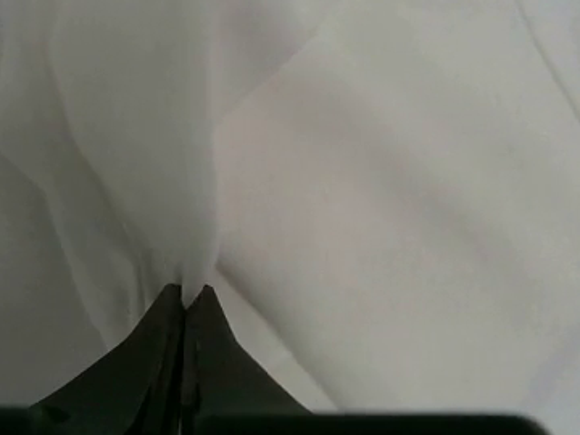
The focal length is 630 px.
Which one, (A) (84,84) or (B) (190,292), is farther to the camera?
(B) (190,292)

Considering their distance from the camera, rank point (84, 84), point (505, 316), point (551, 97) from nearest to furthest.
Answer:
point (84, 84) → point (551, 97) → point (505, 316)

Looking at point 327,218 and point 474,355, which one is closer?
point 327,218

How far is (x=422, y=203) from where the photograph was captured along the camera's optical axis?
0.159m

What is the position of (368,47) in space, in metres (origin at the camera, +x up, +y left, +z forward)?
(0.037, -0.017, 0.140)

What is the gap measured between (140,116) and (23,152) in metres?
0.027

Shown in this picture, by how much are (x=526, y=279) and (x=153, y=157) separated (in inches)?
4.07

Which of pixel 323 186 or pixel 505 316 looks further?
pixel 505 316

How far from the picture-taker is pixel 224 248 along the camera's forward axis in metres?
0.154

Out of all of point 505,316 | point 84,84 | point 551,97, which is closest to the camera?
point 84,84

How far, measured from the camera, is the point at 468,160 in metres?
0.156

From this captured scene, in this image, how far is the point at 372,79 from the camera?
0.469ft

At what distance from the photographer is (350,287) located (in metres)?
0.166

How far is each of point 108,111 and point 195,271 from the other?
4.4cm

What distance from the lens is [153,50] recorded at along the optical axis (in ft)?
0.437

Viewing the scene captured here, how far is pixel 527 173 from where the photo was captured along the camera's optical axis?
16.1 centimetres

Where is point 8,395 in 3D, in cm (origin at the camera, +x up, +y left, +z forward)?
(-4.8, 7.5, 16.0)

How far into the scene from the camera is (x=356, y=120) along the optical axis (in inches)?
5.77

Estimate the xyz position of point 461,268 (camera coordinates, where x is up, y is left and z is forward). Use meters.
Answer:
(-0.013, -0.044, 0.170)

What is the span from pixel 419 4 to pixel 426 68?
0.55 inches

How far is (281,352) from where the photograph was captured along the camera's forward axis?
0.559 ft

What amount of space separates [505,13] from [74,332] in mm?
125
